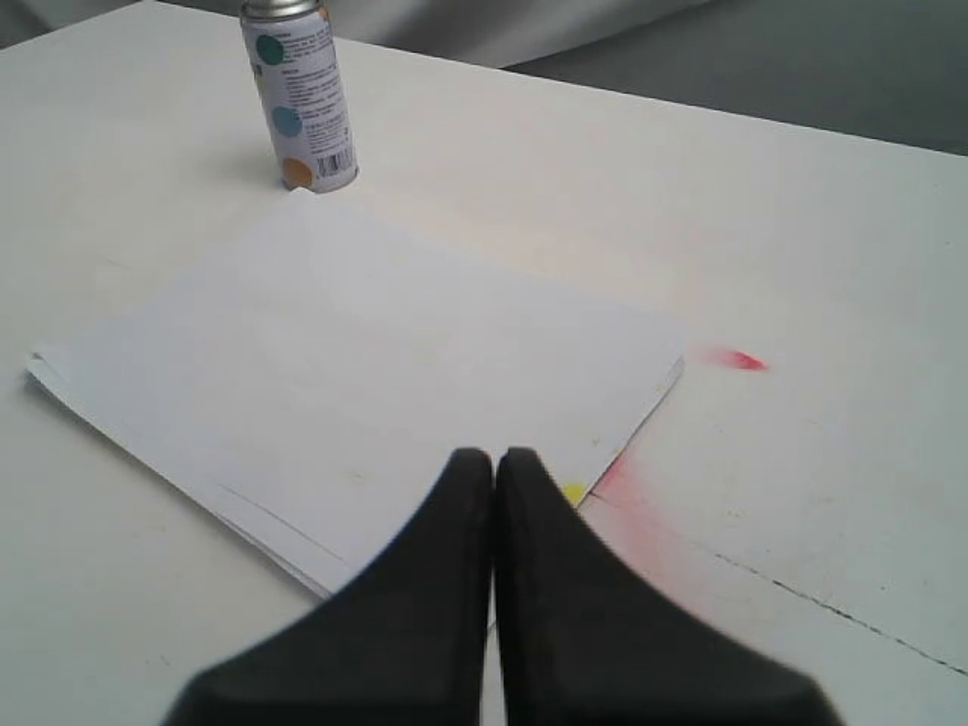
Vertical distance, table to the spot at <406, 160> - 0.0cm
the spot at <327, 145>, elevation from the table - 3.6cm
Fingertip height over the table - 17.5cm
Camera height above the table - 27.8cm
